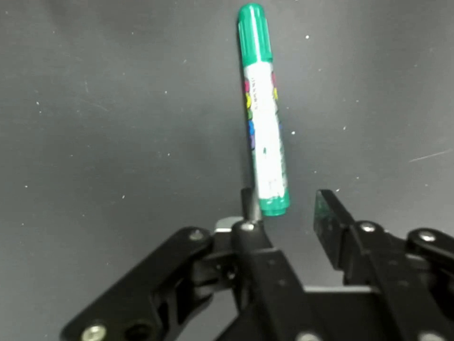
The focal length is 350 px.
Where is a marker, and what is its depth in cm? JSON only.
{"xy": [260, 95], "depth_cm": 19.8}
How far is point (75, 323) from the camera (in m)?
0.082
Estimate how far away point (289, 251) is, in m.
0.227
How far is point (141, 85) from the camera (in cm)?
21.6
